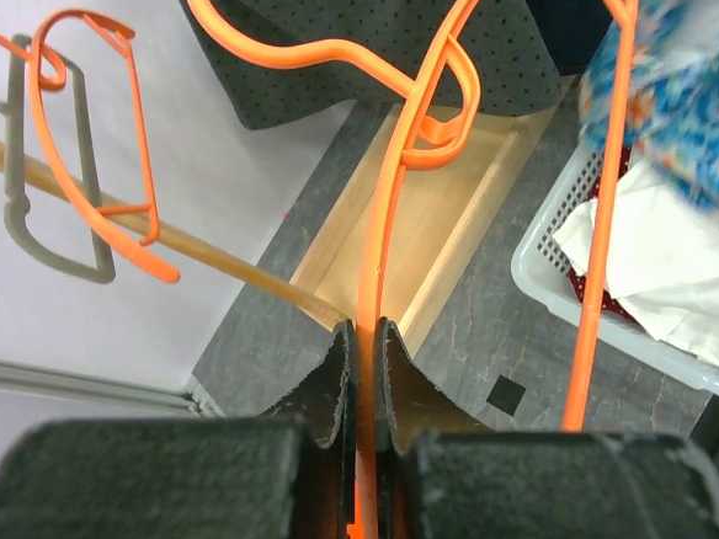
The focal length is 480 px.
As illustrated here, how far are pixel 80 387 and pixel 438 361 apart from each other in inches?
22.50

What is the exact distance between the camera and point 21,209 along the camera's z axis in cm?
31.6

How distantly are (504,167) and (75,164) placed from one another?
1.921 feet

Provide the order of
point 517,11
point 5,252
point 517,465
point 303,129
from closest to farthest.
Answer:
point 517,465, point 517,11, point 5,252, point 303,129

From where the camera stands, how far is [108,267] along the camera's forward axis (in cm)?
33.8

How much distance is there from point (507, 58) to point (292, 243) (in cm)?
51.3

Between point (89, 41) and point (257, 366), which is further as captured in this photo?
point (257, 366)

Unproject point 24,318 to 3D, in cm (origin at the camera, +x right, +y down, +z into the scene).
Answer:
(-48.7, 7.1, 70.9)

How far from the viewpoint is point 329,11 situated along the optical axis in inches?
20.02

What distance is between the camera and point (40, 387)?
72.9 cm

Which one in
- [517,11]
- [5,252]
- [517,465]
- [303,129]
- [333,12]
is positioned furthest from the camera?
[303,129]

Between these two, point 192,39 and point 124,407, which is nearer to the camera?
point 192,39

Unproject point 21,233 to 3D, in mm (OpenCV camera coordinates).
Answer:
(-210, -23, 304)

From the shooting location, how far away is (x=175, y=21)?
2.246 feet

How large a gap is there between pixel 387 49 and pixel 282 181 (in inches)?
16.69

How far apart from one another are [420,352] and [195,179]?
18.05 inches

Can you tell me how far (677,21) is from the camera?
1.361 ft

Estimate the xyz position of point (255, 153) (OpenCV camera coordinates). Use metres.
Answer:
(-0.180, -0.203, 0.843)

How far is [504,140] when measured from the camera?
684 mm

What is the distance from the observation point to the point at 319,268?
782 millimetres

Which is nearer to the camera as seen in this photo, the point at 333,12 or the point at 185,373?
the point at 333,12

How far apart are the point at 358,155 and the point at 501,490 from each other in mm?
857

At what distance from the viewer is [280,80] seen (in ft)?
2.11
